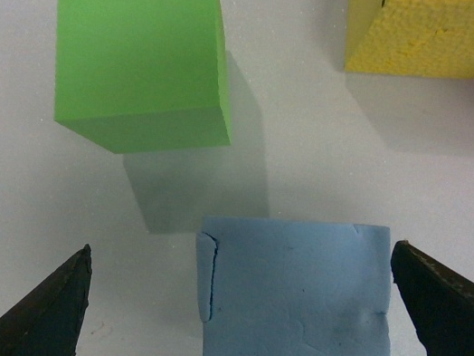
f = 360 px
1. How far across, left or right, is the yellow cube at (418, 14) from the jaws in inches? A rough figure will do.
right 3
2. how far is the yellow cube at (418, 14) in front of gripper along the direction its pointing
Answer in inches. A rough figure will do. Leave out the unit.
3
3. camera image wise should i go up or down to be aiming at the green cube at (140, 64)
up
4. Give the horizontal offset in the image from the fingertips to the green cube at (140, 64). Answer in inches. A rough figure will do.
left 1
